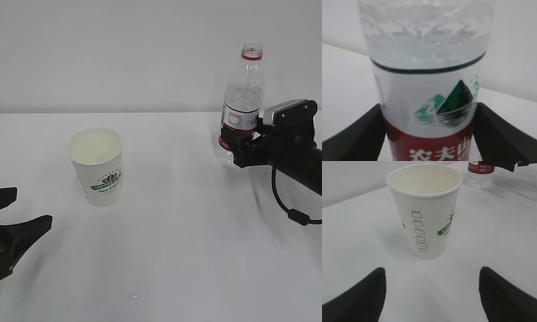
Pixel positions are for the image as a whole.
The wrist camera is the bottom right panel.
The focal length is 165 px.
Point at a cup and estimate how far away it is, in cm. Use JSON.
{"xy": [426, 211], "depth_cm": 17.9}
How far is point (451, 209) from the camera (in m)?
0.196
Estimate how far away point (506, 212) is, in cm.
33.9
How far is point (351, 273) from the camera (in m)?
0.240
